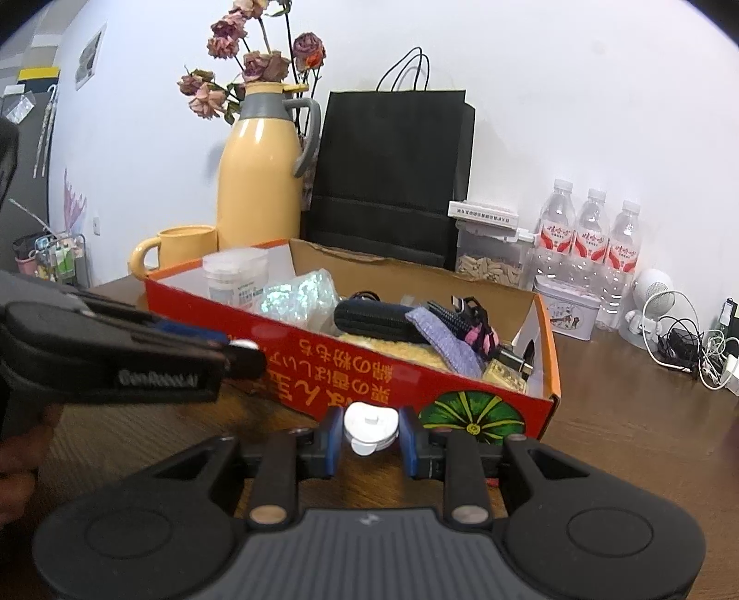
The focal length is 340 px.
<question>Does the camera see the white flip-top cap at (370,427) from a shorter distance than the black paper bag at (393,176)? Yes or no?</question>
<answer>yes</answer>
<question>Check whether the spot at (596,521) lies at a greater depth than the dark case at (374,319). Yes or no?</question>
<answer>no</answer>
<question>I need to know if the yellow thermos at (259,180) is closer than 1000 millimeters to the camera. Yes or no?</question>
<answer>yes</answer>
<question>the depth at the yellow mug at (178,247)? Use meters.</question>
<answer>0.421 meters</answer>
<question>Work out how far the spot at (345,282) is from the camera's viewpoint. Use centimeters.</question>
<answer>43.1 centimeters</answer>
